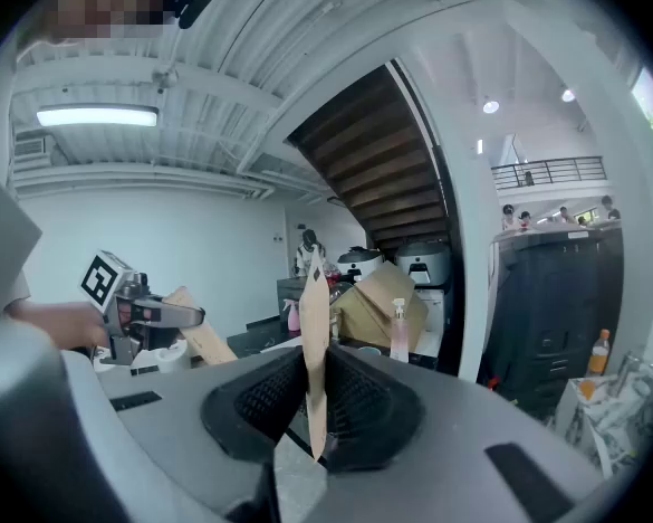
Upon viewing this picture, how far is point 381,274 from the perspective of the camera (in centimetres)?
95.0

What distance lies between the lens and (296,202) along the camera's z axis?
3467 mm

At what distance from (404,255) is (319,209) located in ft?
8.89

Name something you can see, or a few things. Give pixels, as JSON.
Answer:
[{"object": "ceiling strip lamp", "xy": [97, 116]}]

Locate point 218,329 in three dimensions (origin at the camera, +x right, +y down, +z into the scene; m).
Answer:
(-1.677, 1.063, 2.245)

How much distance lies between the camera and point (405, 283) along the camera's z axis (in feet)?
3.36

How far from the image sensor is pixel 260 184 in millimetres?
2452

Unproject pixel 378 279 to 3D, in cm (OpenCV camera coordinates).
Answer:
(28.2, 9.9, 88.7)

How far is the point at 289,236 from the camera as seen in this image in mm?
3309

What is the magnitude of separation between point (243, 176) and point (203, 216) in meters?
0.90

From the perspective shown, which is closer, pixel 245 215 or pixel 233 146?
pixel 233 146

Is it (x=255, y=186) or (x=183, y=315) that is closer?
(x=183, y=315)

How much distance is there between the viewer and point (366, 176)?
2014 millimetres

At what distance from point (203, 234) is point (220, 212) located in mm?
445

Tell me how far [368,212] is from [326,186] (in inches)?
41.93

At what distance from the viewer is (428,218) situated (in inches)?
87.47

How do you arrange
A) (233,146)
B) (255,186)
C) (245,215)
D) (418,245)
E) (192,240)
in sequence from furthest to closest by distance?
(245,215) > (255,186) > (192,240) > (233,146) > (418,245)

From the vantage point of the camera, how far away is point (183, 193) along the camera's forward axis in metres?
1.97
